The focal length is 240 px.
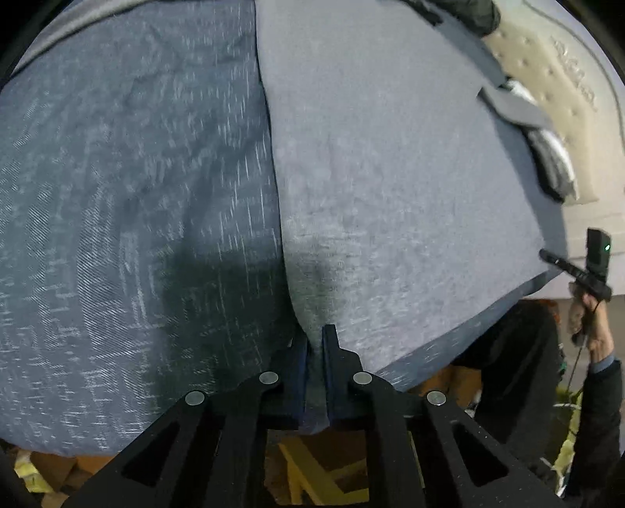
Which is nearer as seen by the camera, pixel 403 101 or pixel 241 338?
pixel 241 338

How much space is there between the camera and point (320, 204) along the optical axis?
14.9 centimetres

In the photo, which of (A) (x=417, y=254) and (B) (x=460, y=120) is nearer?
(A) (x=417, y=254)

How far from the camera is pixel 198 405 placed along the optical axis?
0.200ft

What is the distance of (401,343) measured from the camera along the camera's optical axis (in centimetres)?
16.9

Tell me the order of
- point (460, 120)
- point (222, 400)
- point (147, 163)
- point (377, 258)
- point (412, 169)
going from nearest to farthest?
point (222, 400) < point (147, 163) < point (377, 258) < point (412, 169) < point (460, 120)

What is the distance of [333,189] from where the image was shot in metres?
0.15

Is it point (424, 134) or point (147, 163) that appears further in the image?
point (424, 134)

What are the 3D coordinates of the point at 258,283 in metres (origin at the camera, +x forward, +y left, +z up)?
(0.131, 0.030, -0.010)

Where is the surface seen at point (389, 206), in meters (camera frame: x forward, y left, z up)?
(0.172, -0.058, 0.044)

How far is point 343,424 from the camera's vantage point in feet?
0.21

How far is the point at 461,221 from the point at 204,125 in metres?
0.25

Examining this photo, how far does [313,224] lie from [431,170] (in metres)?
0.15

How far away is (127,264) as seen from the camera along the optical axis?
0.10 m

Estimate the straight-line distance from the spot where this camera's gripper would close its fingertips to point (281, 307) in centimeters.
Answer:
2.1

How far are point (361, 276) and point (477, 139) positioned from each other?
1.096ft

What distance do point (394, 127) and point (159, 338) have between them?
247 mm

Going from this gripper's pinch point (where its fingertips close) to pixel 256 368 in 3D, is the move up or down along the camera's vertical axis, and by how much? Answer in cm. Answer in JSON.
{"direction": "down", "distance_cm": 2.3}

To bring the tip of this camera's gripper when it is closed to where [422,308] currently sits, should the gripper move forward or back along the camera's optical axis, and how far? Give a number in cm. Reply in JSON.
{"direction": "forward", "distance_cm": 5.0}

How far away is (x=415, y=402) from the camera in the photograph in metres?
0.07

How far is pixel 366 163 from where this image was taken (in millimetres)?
168

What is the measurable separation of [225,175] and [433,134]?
0.23 m

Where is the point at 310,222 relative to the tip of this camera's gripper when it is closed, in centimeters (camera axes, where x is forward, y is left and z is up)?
(1.5, 0.1, 6.1)

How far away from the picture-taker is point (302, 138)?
5.95 inches

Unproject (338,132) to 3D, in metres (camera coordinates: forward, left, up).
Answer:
(0.163, -0.019, 0.101)

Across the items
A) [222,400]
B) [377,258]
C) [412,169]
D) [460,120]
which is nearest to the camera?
[222,400]

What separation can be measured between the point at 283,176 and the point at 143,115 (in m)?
0.11
